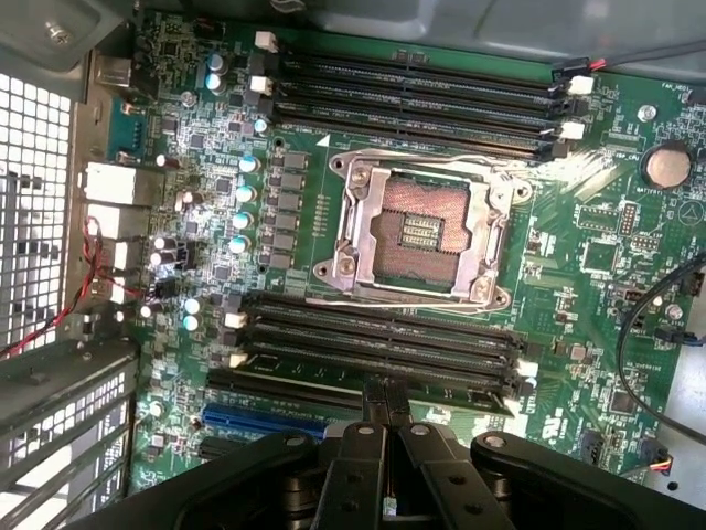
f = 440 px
Question: what depth is the surface at column 226, row 157 at
Answer: 226 millimetres

Question: How far does the bare CPU socket at column 419, row 232 lie from the point of view of this shot?
Answer: 223 millimetres

Question: i need the depth for the surface at column 82, row 210
Answer: 205 millimetres

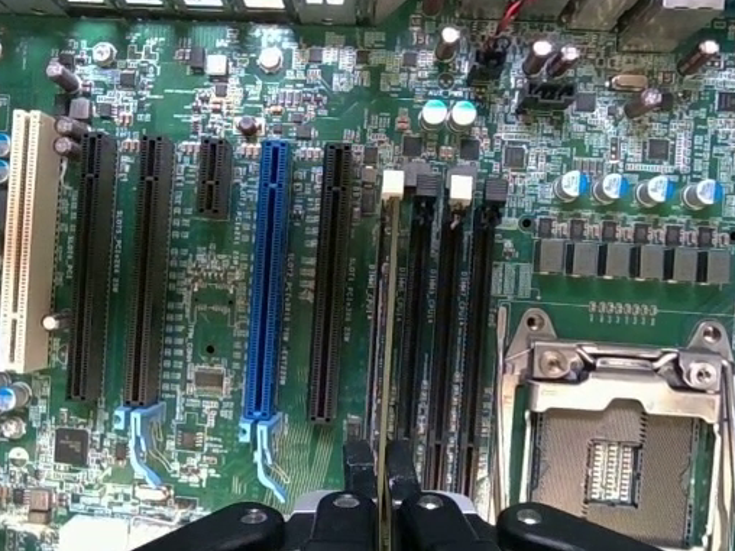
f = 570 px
Question: what depth is the processor socket at column 614, row 441 at
Answer: 186 millimetres

Question: How far does the ram at column 385, row 320 lie from the point of view of this shot?
Answer: 188 millimetres

Question: i need the depth for the green motherboard at column 216, row 336
Answer: 191 millimetres

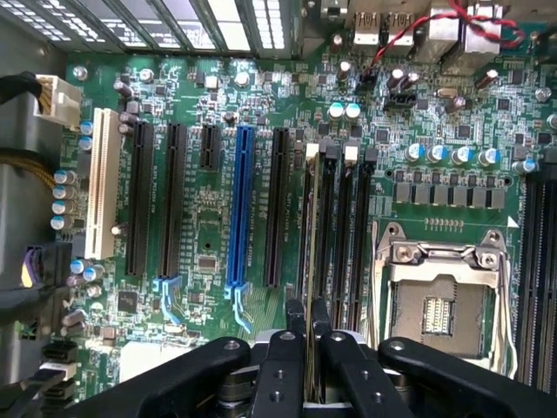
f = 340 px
Question: what depth is the processor socket at column 439, row 301 at
Answer: 192 millimetres

Question: How far does the surface at column 81, row 204 lie from the point of view of this shot?
Answer: 206 millimetres

Question: i need the depth for the motherboard at column 208, row 226
Answer: 204 millimetres

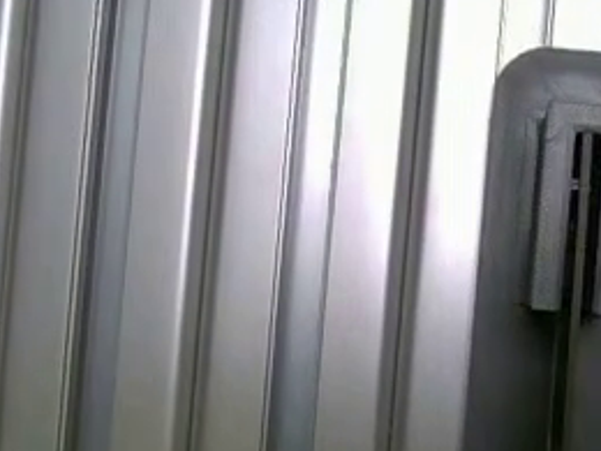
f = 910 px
Question: what depth is the ram at column 562, row 371 at
Answer: 155 millimetres

Question: How far does the surface at column 156, row 429 lie from the point of view of this shot?
Answer: 186 millimetres

Question: i need the depth for the surface at column 495, row 274
Answer: 168 millimetres

